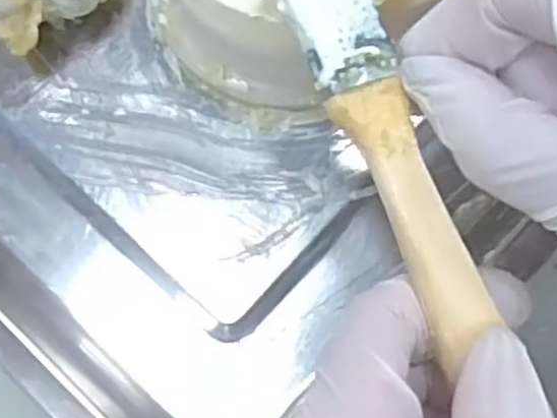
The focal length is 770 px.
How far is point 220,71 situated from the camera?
0.248m

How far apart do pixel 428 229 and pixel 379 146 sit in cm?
2.3

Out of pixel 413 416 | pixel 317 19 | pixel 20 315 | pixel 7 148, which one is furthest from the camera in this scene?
pixel 7 148

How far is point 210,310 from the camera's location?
0.829 ft

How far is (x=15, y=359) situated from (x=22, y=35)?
0.338 ft

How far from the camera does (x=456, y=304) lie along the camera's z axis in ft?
0.603

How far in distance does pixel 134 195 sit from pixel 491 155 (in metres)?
0.128

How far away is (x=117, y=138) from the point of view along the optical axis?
0.852 feet

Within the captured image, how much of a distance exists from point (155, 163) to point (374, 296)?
10.5 centimetres

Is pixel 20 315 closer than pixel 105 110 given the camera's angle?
Yes

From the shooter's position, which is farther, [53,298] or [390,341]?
[53,298]

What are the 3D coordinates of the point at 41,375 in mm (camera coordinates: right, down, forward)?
(-73, 51, 230)

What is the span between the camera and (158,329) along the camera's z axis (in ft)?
0.824

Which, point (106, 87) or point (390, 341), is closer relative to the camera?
point (390, 341)

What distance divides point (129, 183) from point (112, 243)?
2.1cm

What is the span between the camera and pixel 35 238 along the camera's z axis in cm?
25.5

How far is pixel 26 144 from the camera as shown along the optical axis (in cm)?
26.0

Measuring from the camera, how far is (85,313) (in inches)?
9.76

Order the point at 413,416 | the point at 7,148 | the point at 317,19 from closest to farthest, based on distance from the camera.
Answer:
the point at 413,416
the point at 317,19
the point at 7,148

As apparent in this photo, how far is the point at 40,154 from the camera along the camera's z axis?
0.259 m

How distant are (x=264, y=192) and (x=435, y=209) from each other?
0.079 meters

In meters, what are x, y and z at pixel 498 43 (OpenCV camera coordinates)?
(0.048, -0.036, 0.174)

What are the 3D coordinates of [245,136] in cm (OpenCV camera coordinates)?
(-1.1, -2.4, 25.8)
